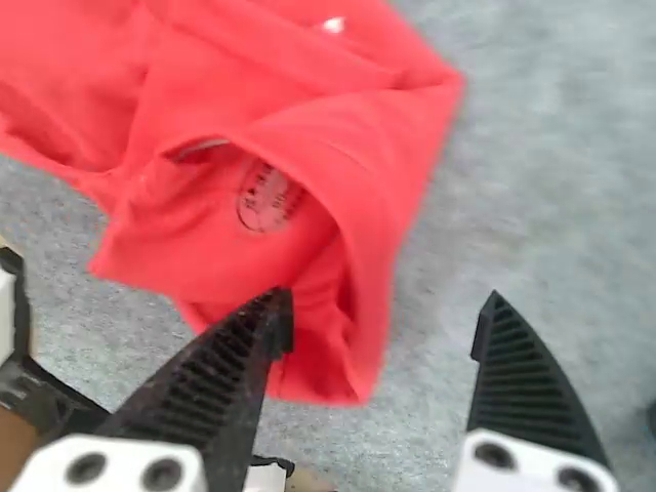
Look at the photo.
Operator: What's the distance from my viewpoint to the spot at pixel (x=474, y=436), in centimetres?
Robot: 7.9 cm.
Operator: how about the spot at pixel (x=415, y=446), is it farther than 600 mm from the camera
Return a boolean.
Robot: False
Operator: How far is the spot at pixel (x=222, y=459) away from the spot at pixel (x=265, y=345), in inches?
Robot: 1.3 in.
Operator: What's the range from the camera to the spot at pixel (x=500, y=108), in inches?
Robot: 6.3 in.
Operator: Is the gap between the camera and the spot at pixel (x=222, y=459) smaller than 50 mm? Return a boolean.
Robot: False
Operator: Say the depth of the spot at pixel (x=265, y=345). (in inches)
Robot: 4.5 in.
